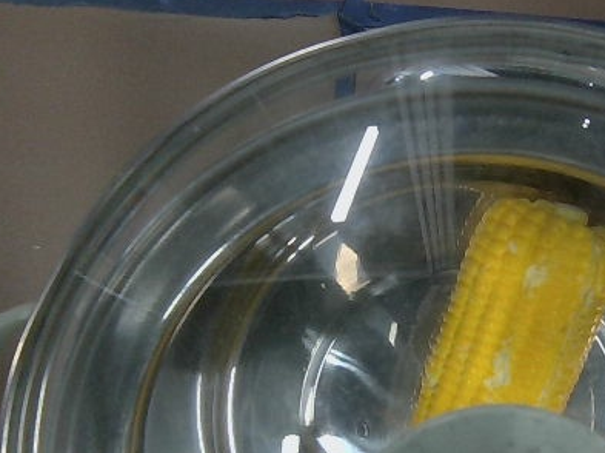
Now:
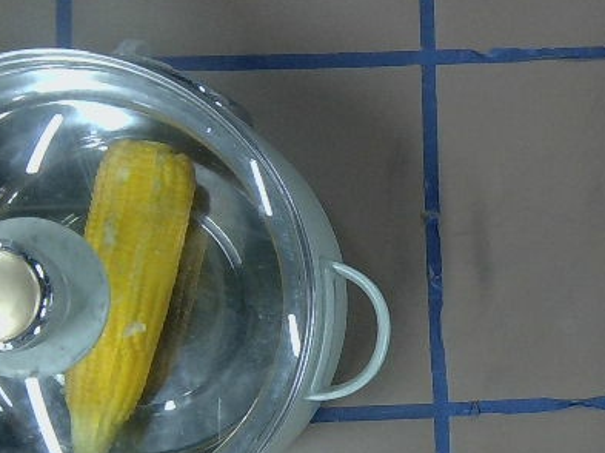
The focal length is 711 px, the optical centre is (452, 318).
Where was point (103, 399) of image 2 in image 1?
out of view
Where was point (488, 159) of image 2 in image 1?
out of view
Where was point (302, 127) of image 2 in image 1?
out of view
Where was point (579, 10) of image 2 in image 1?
out of view
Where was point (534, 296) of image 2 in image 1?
out of view
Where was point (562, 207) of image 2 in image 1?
out of view
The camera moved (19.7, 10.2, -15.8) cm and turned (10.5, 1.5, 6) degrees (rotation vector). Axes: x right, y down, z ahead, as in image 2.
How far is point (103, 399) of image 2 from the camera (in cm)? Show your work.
In image 1: out of view, so can't triangulate
Depth ≈ 39.2 cm
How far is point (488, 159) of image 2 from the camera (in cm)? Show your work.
In image 1: out of view, so can't triangulate
Depth ≈ 48.2 cm
